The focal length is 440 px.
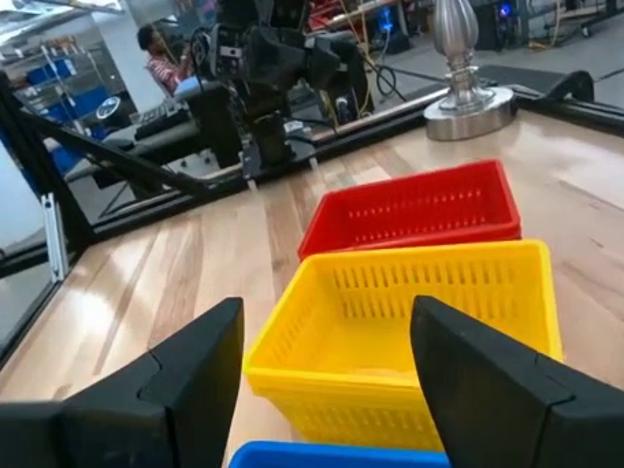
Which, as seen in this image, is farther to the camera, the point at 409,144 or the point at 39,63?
the point at 39,63

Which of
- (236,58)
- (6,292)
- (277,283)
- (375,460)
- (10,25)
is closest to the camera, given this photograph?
(375,460)

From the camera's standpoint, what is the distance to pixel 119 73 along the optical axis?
392.8cm

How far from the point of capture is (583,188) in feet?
1.400

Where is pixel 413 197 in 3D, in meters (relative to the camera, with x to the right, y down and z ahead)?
(0.090, -0.032, 0.404)

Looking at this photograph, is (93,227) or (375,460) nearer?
(375,460)

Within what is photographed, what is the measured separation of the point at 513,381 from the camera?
68mm

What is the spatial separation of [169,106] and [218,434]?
51.15 inches

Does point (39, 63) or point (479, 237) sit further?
point (39, 63)

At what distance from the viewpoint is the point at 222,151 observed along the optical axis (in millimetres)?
1082

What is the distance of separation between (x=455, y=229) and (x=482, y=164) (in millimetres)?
60

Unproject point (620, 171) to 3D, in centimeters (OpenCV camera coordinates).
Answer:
(28.7, -5.8, 43.2)

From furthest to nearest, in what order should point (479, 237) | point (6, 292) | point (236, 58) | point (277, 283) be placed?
point (6, 292) > point (236, 58) > point (277, 283) > point (479, 237)

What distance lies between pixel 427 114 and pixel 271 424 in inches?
21.74

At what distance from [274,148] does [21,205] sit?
11.143ft

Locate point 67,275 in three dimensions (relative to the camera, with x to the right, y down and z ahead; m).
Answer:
(-0.385, 0.066, 0.670)

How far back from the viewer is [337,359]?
0.316 metres

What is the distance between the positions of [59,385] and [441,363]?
1.427 feet

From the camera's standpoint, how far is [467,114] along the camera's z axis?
2.112ft

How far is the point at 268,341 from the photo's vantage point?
262 millimetres

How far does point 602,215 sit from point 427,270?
190 millimetres

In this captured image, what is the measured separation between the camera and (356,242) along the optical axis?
0.434m

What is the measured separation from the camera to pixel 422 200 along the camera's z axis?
40.3 cm
